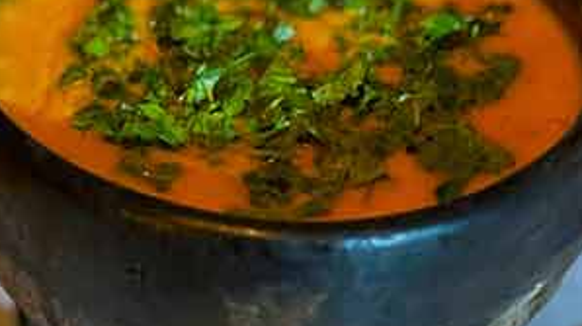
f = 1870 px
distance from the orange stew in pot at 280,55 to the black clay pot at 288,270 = 126 mm.
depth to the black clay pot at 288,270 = 499 mm.
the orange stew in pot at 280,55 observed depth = 602 mm.
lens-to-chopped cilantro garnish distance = 583 mm.
